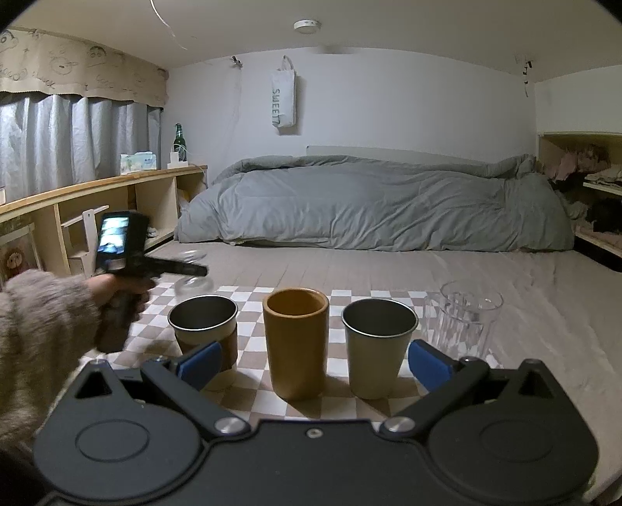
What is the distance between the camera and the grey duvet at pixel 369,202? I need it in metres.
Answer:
1.169 metres
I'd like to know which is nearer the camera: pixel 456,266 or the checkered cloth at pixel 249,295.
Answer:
the checkered cloth at pixel 249,295
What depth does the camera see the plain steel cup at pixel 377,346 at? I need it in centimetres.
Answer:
28.4 centimetres
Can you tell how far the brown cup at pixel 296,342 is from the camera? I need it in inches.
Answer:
11.4 inches
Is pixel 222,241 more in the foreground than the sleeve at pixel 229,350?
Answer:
nope
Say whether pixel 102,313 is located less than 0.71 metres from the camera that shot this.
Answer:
yep
